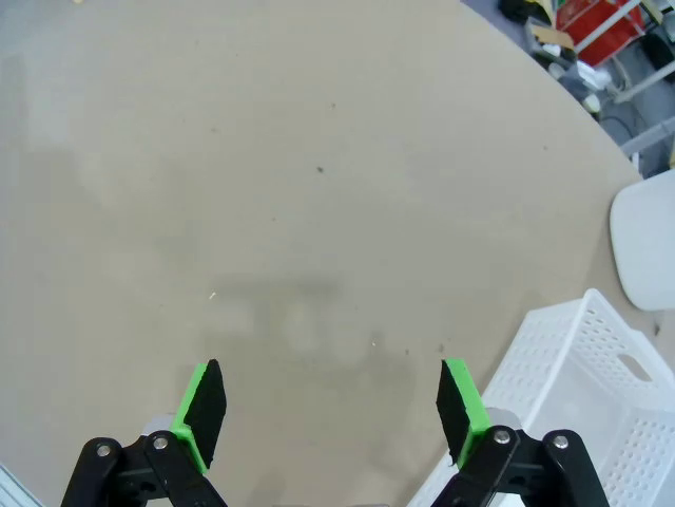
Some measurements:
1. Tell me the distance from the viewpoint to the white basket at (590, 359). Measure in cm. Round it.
about 27cm
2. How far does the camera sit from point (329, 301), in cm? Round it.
about 25cm
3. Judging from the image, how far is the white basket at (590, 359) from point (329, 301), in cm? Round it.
about 23cm
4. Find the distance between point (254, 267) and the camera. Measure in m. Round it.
about 0.25m
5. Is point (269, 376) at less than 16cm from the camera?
no
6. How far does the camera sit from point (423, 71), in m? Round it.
about 0.29m
